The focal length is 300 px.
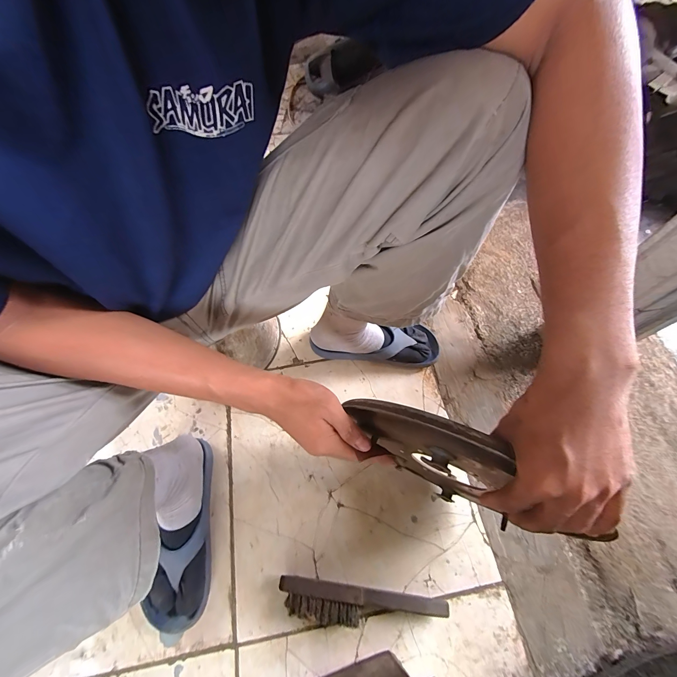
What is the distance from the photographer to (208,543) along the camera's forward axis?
0.455 metres

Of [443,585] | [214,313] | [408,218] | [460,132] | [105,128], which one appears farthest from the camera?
[443,585]

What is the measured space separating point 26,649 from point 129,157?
14.30 inches

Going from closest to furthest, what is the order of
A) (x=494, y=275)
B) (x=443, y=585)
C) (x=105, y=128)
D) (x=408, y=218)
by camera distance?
(x=105, y=128)
(x=408, y=218)
(x=443, y=585)
(x=494, y=275)

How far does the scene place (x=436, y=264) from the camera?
1.037 ft

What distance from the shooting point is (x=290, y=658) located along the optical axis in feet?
1.353

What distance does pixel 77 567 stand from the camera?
27.1 centimetres

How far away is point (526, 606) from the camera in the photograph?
44.0cm

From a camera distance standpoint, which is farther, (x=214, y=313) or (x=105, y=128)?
(x=214, y=313)

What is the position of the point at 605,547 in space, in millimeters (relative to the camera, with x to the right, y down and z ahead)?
(427, 333, 472)

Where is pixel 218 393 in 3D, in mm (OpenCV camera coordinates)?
(-121, 55, 298)

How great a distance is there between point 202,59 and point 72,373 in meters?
0.263

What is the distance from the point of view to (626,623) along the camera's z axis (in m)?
0.437

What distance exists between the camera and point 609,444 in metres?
0.200

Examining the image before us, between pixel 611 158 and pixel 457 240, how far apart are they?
12.4 cm

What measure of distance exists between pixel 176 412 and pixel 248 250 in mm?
397

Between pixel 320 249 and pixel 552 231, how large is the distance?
0.621ft

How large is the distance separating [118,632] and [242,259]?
0.559 m

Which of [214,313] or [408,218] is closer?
[408,218]

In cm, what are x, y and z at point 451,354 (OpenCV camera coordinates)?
(23.5, 3.4, 61.3)

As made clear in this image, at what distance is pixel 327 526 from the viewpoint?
1.580 feet

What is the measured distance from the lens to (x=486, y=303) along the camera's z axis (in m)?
0.675

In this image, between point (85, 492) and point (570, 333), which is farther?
point (85, 492)
